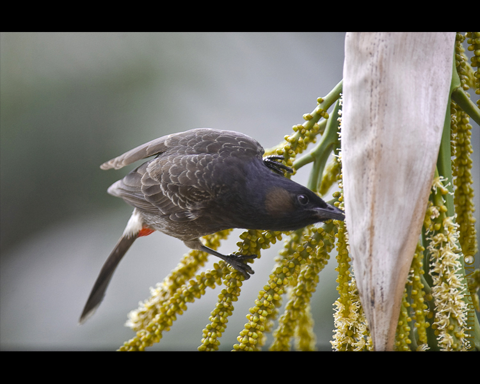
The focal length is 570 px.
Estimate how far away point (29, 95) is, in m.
0.541
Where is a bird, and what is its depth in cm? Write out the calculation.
Location: (206, 195)
Opposite edges: (110, 193), (338, 208)
Span in the image = sqrt((338 - 110)^2 + (208 - 193)^2) = 228 px
Real span: about 16.3 cm
Depth = focal length * real span / span in the image = 570 * 16.3 / 228 = 40.8 cm
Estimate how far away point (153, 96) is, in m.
0.561
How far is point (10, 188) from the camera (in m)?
0.544
